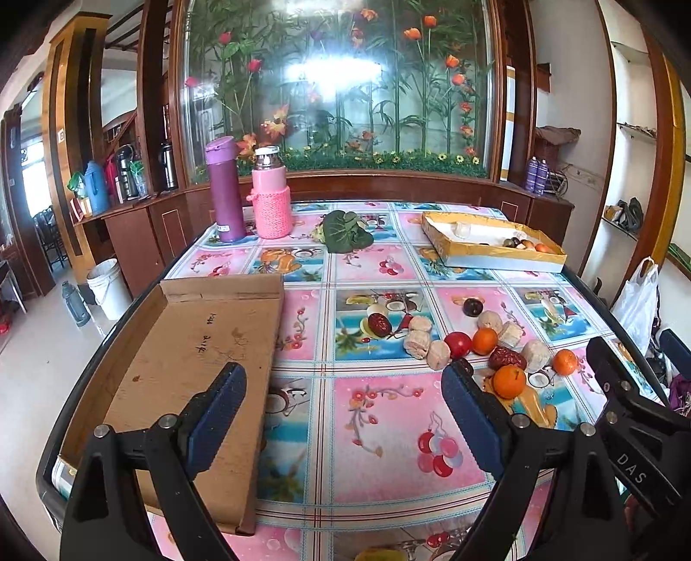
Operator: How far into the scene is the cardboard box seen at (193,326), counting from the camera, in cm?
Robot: 30.4
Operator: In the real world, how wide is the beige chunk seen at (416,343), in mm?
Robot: 28
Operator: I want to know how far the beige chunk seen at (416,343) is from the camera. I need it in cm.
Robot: 26.0
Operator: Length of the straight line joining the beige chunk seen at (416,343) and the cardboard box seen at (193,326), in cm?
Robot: 27.3
